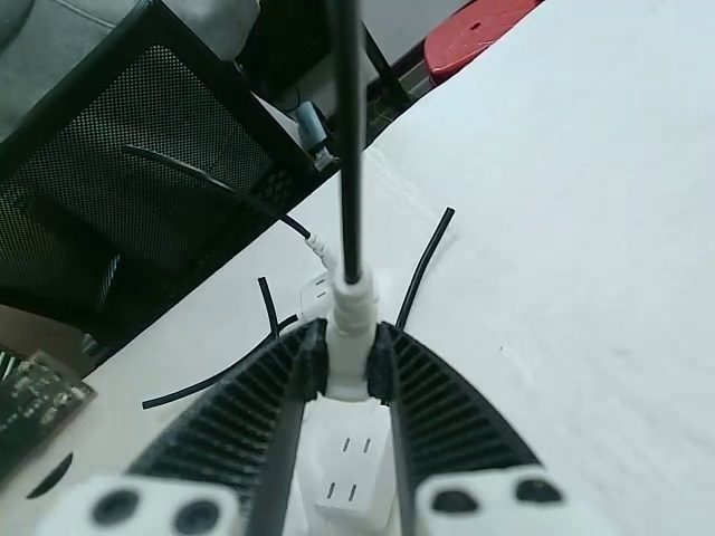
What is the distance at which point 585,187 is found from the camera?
11.45 inches

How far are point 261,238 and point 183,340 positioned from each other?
11.2 cm

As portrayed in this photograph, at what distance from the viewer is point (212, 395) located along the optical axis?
102 mm

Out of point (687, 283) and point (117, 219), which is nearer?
point (687, 283)

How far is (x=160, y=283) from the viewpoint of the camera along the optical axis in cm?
79.0

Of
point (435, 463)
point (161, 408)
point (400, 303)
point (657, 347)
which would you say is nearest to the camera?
point (435, 463)

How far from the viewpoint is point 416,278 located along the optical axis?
313mm

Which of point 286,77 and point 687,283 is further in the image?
point 286,77

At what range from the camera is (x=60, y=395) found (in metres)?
0.449

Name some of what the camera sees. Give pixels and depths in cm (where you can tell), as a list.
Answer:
- dark mesh chair (146,168)
- white corded socket (349,475): 23.6 cm

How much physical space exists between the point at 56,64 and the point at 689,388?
71.2cm

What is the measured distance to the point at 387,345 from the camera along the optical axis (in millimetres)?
126

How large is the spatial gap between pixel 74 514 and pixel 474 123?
0.372m

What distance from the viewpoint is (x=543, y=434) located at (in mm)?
220

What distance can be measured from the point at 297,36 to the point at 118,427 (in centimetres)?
152.7

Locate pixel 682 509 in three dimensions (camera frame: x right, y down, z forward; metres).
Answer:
(0.111, 0.085, 0.178)

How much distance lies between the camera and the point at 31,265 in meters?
0.722

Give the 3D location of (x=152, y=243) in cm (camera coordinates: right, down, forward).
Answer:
(-31.1, -3.5, 73.2)
